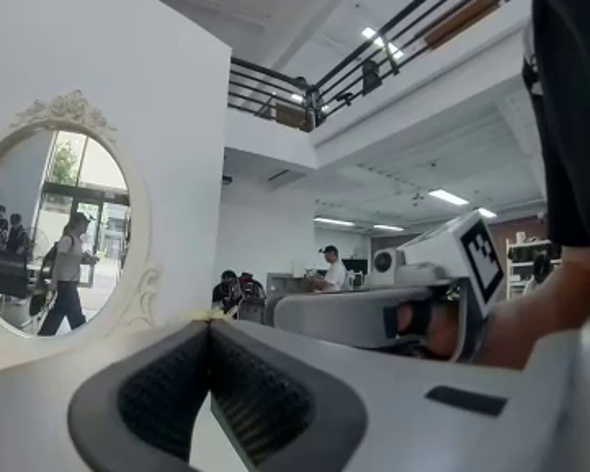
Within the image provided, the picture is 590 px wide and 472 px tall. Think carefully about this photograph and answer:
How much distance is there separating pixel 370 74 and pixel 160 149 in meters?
3.161

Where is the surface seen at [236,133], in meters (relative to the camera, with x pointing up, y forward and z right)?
(1.129, 2.495, -0.596)

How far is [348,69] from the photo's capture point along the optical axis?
3.238 metres

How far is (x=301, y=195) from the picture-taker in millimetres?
4411

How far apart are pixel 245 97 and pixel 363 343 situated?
343.5cm

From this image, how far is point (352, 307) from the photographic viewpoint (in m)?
0.160

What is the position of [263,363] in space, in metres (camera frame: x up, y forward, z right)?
(-0.043, 0.080, -0.008)

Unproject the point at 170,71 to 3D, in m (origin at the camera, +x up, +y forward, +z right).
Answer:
(0.554, 0.631, -0.377)

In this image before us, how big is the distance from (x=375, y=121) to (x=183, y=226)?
7.917 feet

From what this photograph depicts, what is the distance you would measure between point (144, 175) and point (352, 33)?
4.816 meters

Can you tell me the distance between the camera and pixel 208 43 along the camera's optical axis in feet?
2.446

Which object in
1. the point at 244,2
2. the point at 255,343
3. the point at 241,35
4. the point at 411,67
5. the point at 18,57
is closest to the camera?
the point at 255,343

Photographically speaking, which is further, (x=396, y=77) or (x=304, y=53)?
(x=304, y=53)

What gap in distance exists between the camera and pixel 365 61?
277.5cm

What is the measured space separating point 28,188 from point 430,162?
13.249ft

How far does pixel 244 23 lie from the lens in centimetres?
388.6

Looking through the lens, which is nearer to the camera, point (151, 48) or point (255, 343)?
point (255, 343)

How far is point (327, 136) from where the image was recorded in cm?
290.8

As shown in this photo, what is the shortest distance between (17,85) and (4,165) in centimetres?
25.8

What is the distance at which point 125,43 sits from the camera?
527 mm

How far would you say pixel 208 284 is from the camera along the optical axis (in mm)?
680

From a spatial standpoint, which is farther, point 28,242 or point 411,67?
point 411,67

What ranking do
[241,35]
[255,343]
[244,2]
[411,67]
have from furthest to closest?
[241,35] > [244,2] > [411,67] > [255,343]
